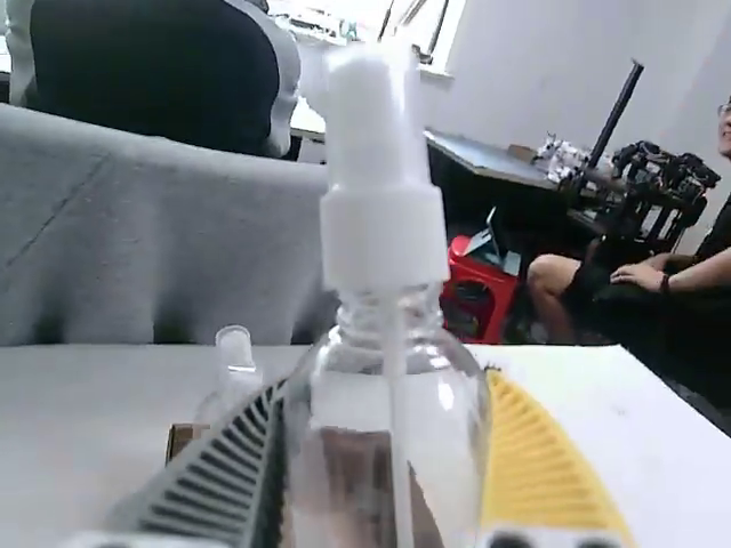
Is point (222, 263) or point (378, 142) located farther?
point (222, 263)

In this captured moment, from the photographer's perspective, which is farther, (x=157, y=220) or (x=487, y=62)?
(x=487, y=62)

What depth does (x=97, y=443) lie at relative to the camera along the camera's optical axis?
37.8 cm

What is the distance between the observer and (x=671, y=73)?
283.5cm

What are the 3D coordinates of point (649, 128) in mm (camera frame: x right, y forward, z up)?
(1618, 2961, 856)

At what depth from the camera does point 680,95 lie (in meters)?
2.81

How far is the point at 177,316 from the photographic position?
488 millimetres

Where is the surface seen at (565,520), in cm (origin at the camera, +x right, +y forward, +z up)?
(3.1, 8.0, -3.7)

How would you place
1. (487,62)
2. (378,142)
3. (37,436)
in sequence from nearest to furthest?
1. (378,142)
2. (37,436)
3. (487,62)

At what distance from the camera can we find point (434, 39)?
9.102ft

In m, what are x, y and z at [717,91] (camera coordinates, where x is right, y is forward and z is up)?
(1.820, 2.664, 0.964)

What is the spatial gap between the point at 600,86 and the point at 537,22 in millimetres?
542

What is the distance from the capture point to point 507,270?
157.7cm

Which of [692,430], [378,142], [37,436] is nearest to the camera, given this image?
[378,142]

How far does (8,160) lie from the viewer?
0.36 meters

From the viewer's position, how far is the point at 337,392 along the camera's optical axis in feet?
0.32

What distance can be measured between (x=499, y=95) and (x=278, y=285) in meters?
2.80

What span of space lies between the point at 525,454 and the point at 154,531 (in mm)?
62

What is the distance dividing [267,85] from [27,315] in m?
0.49

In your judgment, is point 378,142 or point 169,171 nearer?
point 378,142

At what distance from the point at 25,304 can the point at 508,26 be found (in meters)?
2.94

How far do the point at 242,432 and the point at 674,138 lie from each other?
132.17 inches

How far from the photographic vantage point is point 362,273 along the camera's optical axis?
0.09 metres
